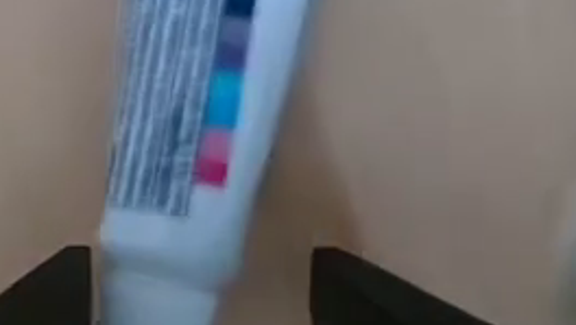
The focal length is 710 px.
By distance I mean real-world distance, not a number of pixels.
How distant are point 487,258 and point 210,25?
0.059 m

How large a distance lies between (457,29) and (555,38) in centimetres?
1.5

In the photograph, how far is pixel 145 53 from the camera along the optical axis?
8.8cm

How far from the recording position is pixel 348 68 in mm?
114

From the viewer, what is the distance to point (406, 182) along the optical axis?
11.6cm

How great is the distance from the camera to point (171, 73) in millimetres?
89

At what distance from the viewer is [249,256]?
113 millimetres

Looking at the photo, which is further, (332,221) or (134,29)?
(332,221)

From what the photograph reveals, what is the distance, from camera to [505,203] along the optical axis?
119mm

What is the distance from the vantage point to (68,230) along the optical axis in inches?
4.23

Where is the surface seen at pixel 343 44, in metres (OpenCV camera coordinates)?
(0.008, -0.018, 0.114)

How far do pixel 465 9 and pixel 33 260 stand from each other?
0.078m

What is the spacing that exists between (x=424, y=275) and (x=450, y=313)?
32mm

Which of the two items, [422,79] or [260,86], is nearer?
[260,86]

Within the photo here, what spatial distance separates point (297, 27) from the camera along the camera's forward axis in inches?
3.80

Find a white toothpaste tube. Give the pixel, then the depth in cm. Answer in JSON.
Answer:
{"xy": [223, 3], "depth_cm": 9.1}

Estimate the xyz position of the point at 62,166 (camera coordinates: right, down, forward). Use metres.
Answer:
(-0.035, 0.001, 0.107)
